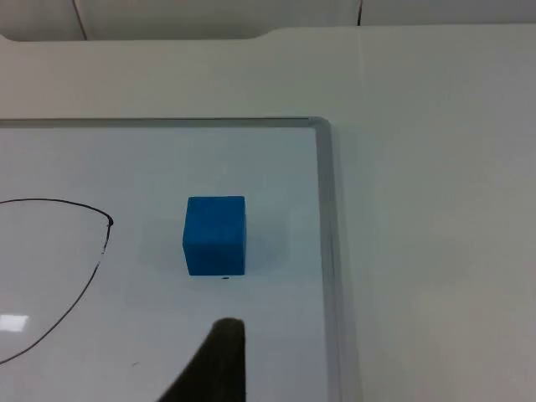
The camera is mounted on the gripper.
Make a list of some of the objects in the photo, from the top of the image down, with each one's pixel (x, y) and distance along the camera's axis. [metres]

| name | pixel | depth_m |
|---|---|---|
| blue cube | [214, 235] | 0.411 |
| whiteboard | [99, 301] | 0.435 |

